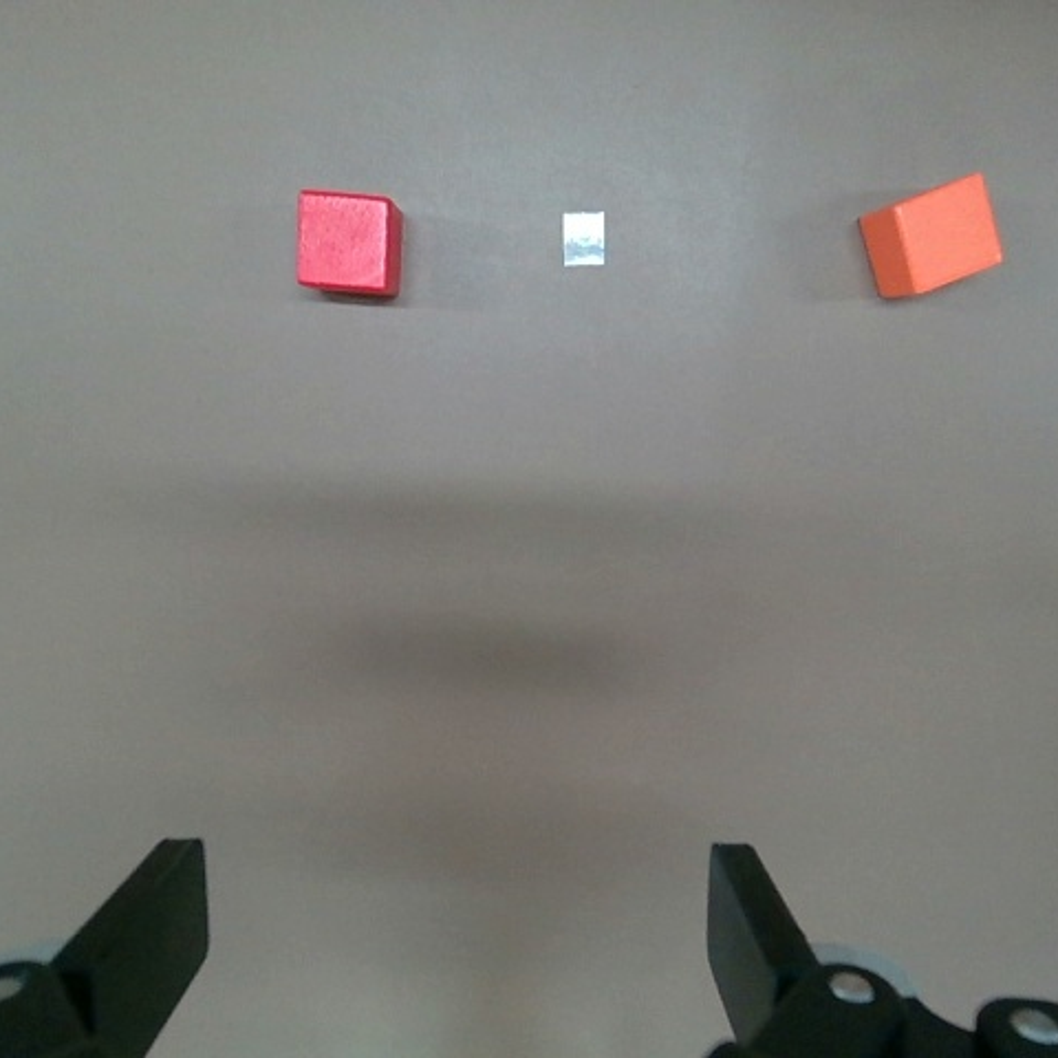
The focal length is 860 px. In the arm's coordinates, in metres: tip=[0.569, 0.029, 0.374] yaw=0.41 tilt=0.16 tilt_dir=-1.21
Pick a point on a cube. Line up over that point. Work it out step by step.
Cube: at (931, 241)
Going straight down, the gripper lands at: (501, 486)
Error right in the picture ≈ 0.234 m
Error up in the picture ≈ 0.137 m
Picture right, in the arm's axes = (cos(yaw), sin(yaw)) = (cos(0.41), sin(0.41)) = (0.917, 0.399)
Picture up, in the arm's axes = (-sin(yaw), cos(yaw)) = (-0.399, 0.917)
Move = error right * picture right + error up * picture up = 0.234 * (0.917, 0.399) + 0.137 * (-0.399, 0.917) = (0.160, 0.219) m
New position = tip + move = (0.569, 0.029) + (0.160, 0.219) = (0.729, 0.248) m
Distance to move = sqrt(0.160^2 + 0.219^2) = 0.271 m
Lined up already (within 0.02 m)? 0.271 >= 0.02, so no
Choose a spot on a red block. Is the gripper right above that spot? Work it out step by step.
Red block: at (347, 232)
Going straight down, the gripper lands at: (501, 486)
Error right in the picture ≈ -0.078 m
Error up in the picture ≈ 0.147 m
Picture right, in the arm's axes = (cos(yaw), sin(yaw)) = (cos(0.41), sin(0.41)) = (0.917, 0.399)
Picture up, in the arm's axes = (-sin(yaw), cos(yaw)) = (-0.399, 0.917)
Move = error right * picture right + error up * picture up = -0.078 * (0.917, 0.399) + 0.147 * (-0.399, 0.917) = (-0.130, 0.104) m
New position = tip + move = (0.569, 0.029) + (-0.130, 0.104) = (0.439, 0.133) m
Distance to move = sqrt((-0.130)^2 + 0.104^2) = 0.166 m
Lined up (within 0.02 m)? 0.166 >= 0.02, so no
